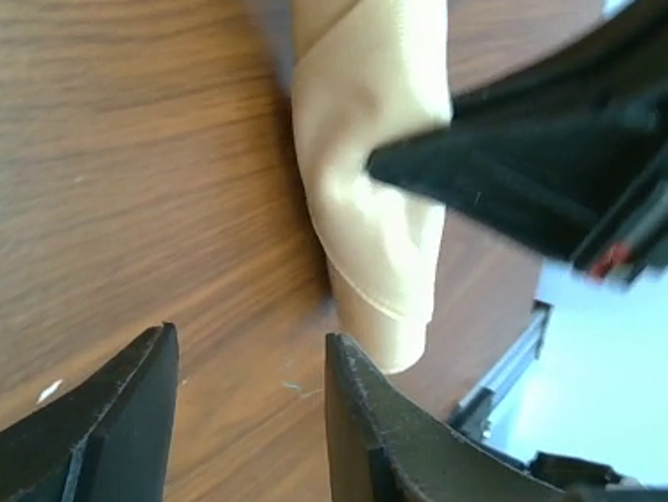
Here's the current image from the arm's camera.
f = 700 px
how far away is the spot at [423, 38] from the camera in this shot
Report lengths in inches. around 8.7 inches
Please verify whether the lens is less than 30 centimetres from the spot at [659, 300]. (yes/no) no
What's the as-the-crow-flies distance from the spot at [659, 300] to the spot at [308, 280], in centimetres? around 58.7 centimetres
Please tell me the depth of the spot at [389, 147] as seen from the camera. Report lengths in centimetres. around 24.5 centimetres
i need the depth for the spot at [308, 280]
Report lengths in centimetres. around 33.5 centimetres
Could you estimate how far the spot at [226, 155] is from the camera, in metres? around 0.252 metres
